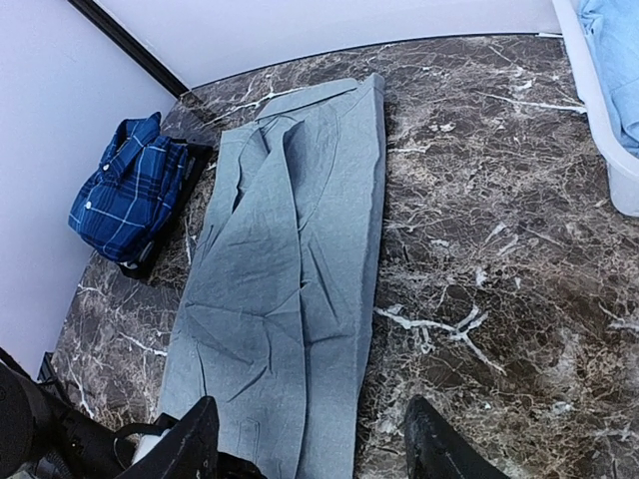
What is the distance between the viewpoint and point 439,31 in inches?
16.10

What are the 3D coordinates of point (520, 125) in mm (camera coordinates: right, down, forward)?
(206, -112, 279)

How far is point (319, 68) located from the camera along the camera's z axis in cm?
48.7

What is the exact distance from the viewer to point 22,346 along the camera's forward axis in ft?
1.796

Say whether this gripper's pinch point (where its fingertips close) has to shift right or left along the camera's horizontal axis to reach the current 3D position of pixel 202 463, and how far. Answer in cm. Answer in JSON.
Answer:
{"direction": "left", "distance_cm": 3.0}

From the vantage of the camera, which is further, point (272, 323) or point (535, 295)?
point (272, 323)

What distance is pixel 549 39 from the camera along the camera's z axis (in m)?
0.297

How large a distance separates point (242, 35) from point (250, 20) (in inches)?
1.88

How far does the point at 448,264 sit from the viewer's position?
0.868ft

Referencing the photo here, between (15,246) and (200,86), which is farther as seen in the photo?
(200,86)

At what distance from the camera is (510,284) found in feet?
0.757

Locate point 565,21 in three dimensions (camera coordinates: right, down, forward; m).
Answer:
(0.199, -0.171, 0.177)

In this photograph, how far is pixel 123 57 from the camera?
2.144 feet

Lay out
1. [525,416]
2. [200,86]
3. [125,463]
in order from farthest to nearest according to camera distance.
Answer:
1. [200,86]
2. [525,416]
3. [125,463]

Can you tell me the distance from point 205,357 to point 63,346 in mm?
459

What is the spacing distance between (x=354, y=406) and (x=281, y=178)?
0.255m

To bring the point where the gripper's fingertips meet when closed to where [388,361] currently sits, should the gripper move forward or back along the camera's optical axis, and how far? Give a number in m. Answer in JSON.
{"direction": "forward", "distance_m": 0.161}

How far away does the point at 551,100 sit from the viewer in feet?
0.885

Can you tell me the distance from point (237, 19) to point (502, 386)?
2.138ft

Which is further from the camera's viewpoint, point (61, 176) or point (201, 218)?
point (61, 176)

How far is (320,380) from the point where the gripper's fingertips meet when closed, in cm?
17.8

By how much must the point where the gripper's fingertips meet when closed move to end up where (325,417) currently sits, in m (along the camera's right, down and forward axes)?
(0.012, 0.088, 0.151)

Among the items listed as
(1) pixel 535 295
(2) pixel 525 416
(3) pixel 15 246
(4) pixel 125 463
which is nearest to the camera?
(4) pixel 125 463

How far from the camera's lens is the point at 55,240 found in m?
0.602

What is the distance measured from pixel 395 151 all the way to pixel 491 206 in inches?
4.74

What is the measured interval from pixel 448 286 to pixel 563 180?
142 millimetres

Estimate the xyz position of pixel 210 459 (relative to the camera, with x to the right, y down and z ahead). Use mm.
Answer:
(-29, 63, 81)
